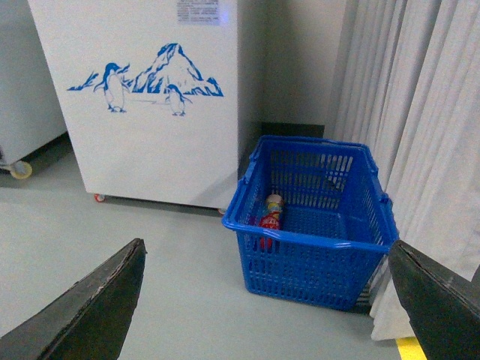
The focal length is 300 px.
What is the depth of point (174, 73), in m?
0.721
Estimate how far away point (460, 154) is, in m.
0.402
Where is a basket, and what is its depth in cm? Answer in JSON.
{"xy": [328, 262], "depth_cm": 61.2}
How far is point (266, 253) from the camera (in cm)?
64.4
